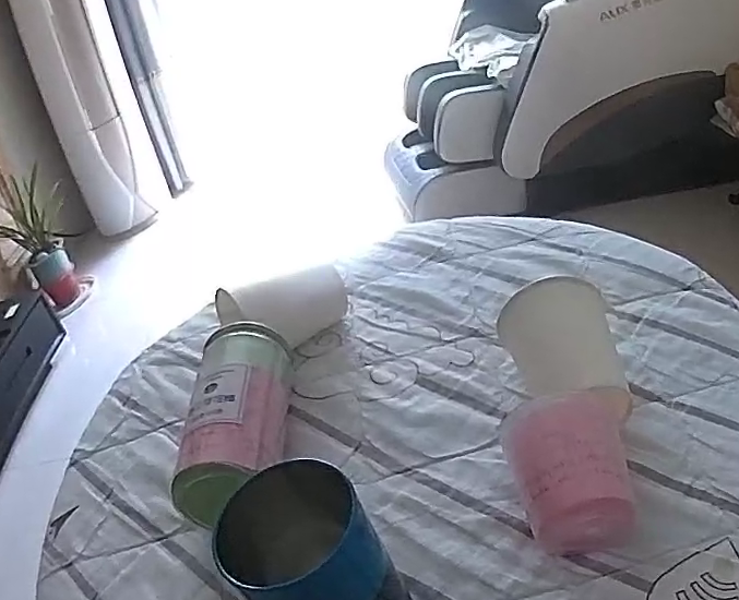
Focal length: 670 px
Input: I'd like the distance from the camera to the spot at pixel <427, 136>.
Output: The spot at pixel <427, 136> sits about 2.04 m away.
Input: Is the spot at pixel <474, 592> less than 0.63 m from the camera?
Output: Yes
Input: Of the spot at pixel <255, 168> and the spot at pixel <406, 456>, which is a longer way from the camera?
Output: The spot at pixel <255, 168>.
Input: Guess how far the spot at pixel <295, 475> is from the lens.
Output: Roughly 0.28 m.
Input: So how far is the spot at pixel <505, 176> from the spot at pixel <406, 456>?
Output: 1.64 m or so.
